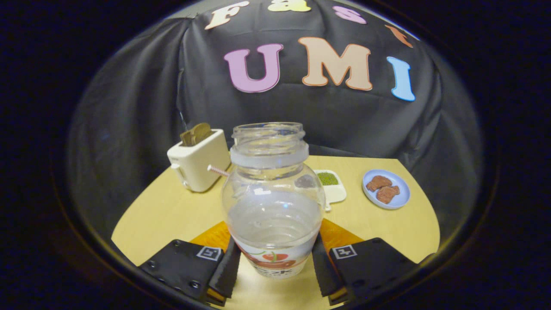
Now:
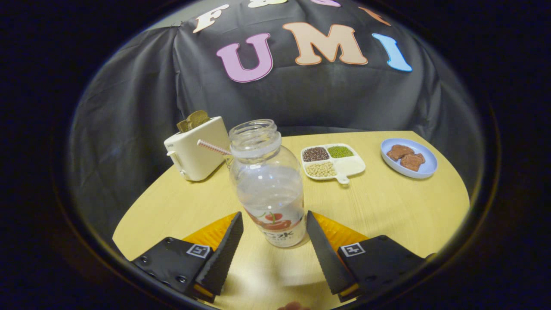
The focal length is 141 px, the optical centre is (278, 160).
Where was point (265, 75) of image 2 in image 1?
[269, 89]
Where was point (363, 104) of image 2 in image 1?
[356, 129]
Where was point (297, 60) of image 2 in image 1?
[303, 79]
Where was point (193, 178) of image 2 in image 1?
[195, 189]
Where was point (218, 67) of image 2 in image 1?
[223, 71]
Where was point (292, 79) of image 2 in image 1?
[294, 97]
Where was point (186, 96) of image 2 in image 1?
[186, 96]
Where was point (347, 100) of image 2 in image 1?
[342, 123]
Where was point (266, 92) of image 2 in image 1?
[267, 106]
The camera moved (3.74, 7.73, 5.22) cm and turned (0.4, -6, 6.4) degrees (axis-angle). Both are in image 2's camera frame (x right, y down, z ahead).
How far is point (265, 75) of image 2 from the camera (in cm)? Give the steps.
In image 1: (269, 89)
Lens distortion: too large to triangulate
Depth ≈ 54.5 cm
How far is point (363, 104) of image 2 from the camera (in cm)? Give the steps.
In image 1: (356, 129)
Lens distortion: too large to triangulate
Depth ≈ 51.6 cm
